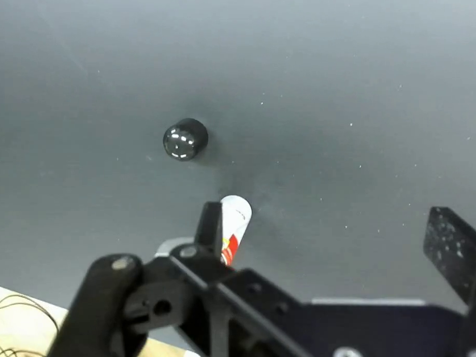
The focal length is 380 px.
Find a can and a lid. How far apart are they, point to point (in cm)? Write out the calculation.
Can: at (236, 215), depth: about 52.4 cm
Lid: at (185, 139), depth: about 50.4 cm
Gap across the image: about 12.3 cm
Depth gap = 52.4 - 50.4 = 2.0 cm
Distance = sqrt(gap across the image^2 + depth gap^2) = sqrt(12.3^2 + 2.0^2) = 12.5 cm
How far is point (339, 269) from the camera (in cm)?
58.7
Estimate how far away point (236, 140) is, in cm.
53.9
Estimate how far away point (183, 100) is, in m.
0.532
